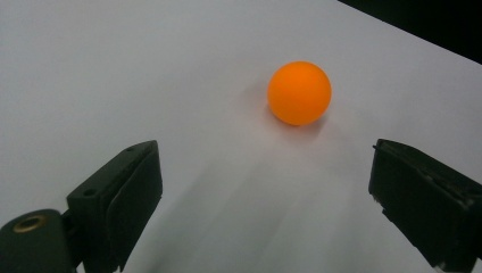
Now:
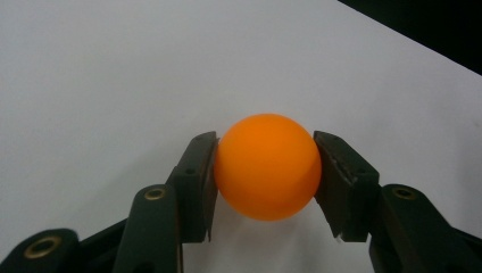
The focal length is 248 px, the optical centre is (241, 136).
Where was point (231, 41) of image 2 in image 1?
[263, 49]
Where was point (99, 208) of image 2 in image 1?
hidden
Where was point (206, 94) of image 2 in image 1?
[242, 94]
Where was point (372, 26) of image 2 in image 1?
[397, 35]
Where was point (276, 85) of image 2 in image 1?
hidden
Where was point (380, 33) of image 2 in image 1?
[406, 41]
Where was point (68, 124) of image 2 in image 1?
[130, 115]
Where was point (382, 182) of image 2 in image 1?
hidden
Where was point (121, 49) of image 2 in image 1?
[170, 56]
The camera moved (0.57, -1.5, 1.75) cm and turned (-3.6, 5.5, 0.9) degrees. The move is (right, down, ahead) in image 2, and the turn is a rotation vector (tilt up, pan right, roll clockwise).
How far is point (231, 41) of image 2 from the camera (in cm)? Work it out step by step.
Match in image 1: (263, 49)
Lens distortion: small
With the camera's turn undone = (263, 49) rotated by (3.6, -5.5, -0.9) degrees = (238, 31)
Parallax in y = 31 - 41 = -10 px
Pixels from centre = 31 - 136 = -105 px
Depth = (focal length * move down - pixels from centre * move ahead) / parallax = (248 * (-1.5) - (-105) * 1.75) / (-10) = (-372 - (-183.75)) / (-10) = -188.25 / (-10) = 18.8 cm
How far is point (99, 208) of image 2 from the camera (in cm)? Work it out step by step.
Match in image 1: hidden, so can't triangulate
Depth by eye ≈ 10.8 cm
